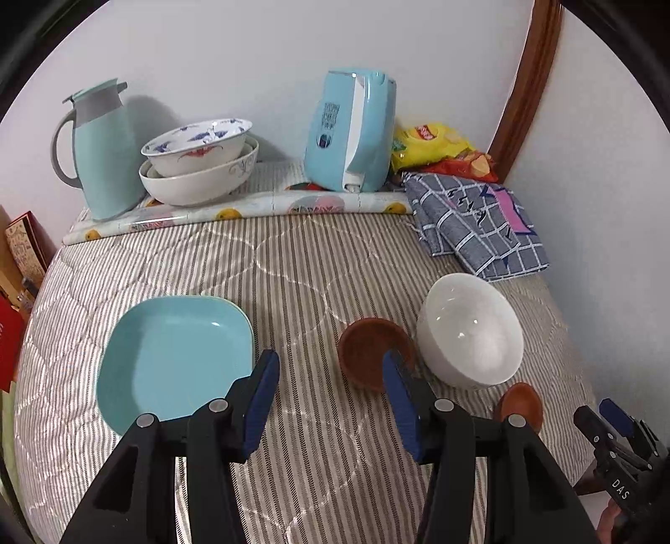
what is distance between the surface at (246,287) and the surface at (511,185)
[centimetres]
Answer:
68.1cm
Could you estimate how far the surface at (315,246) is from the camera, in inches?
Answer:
12.8in
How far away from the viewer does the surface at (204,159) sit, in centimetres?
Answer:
27.5cm
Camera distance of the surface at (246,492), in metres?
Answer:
0.155m
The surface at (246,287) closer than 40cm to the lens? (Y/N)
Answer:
Y
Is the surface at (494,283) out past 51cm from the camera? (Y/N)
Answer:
N
